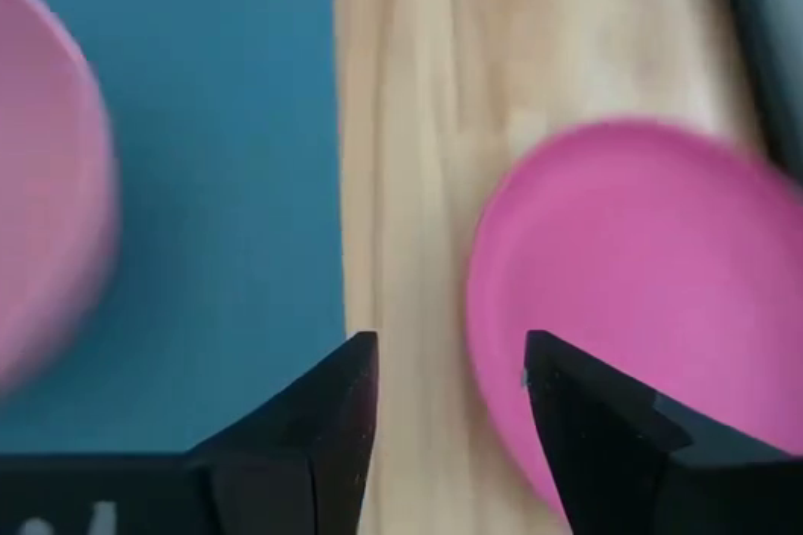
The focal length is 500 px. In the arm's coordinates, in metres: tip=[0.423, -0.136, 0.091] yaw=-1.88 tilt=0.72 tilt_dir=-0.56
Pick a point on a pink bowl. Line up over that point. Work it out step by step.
Pink bowl: pixel (654, 253)
Going straight down, the gripper lands at: (388, 389)
Error right in the picture ≈ 0.131 m
Error up in the picture ≈ 0.067 m
Picture right, in the arm's axes = (cos(yaw), sin(yaw)) = (cos(-1.88), sin(-1.88)) = (-0.304, -0.953)
Picture up, in the arm's axes = (-sin(yaw), cos(yaw)) = (0.953, -0.304)
Move = error right * picture right + error up * picture up = 0.131 * (-0.304, -0.953) + 0.067 * (0.953, -0.304) = (0.024, -0.145) m
Target = tip + move = (0.423, -0.136) + (0.024, -0.145) = (0.447, -0.281) m
Length of the move = sqrt(0.024^2 + (-0.145)^2) = 0.147 m
Lined up to begin with (within 0.02 m)? 0.147 >= 0.02, so no
